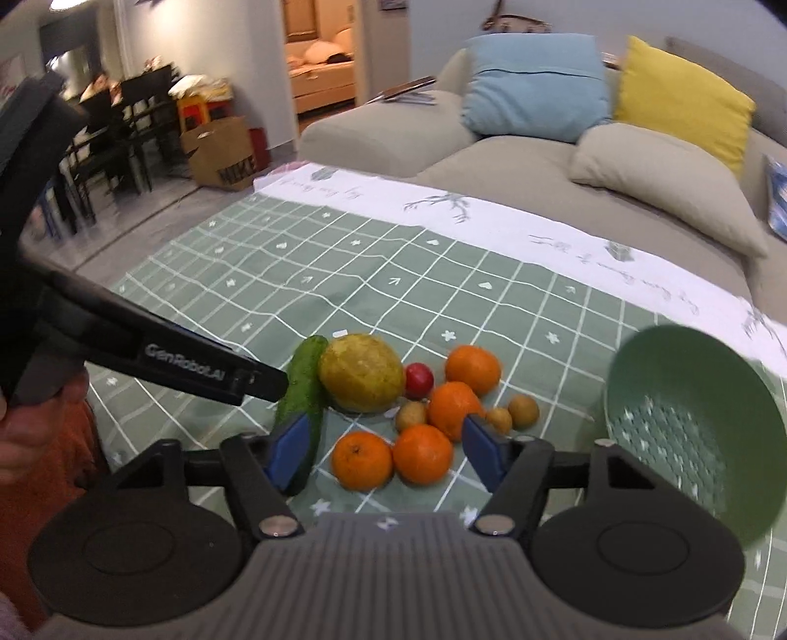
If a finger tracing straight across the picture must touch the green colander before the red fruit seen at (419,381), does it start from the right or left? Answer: Right.
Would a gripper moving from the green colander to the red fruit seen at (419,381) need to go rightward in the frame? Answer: No.
